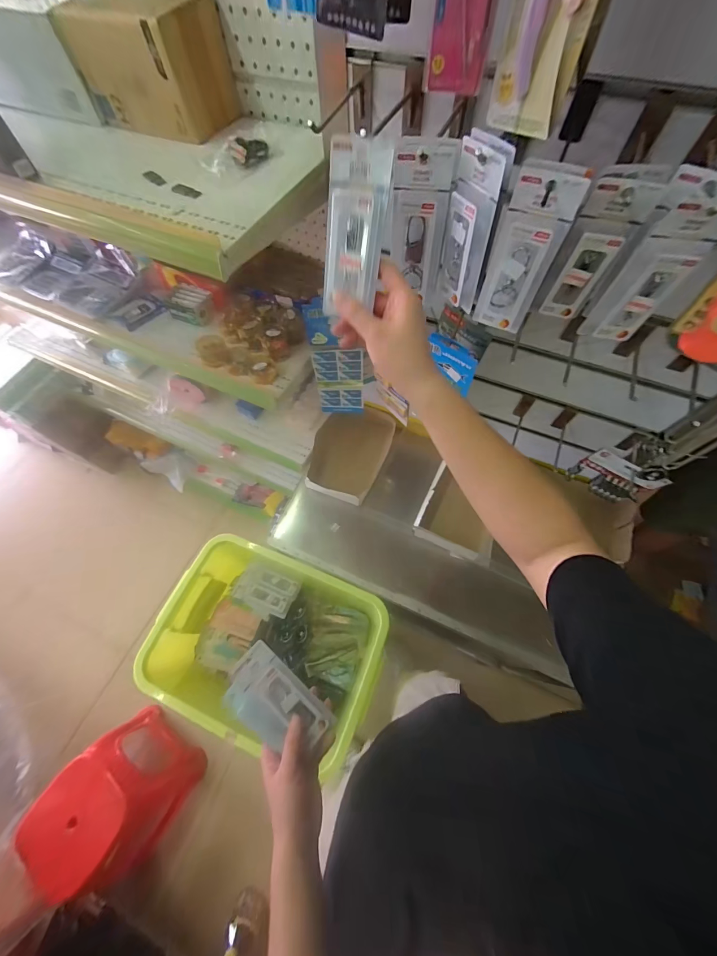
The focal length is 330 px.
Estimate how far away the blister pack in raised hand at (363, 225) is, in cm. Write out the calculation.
Edges: (342, 135), (332, 316)
True size ≈ 17.7 cm
Apparent size = √((342 - 332)² + (316 - 135)²) = 181 px
Distance = focal length × true size / apparent size = 330 × 17.7 / 181 = 32.3 cm
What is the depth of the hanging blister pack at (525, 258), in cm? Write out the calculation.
Edges: (560, 163), (493, 330)
True size ≈ 19.3 cm
Apparent size = √((560 - 493)² + (330 - 163)²) = 180 px
Distance = focal length × true size / apparent size = 330 × 19.3 / 180 = 35.4 cm
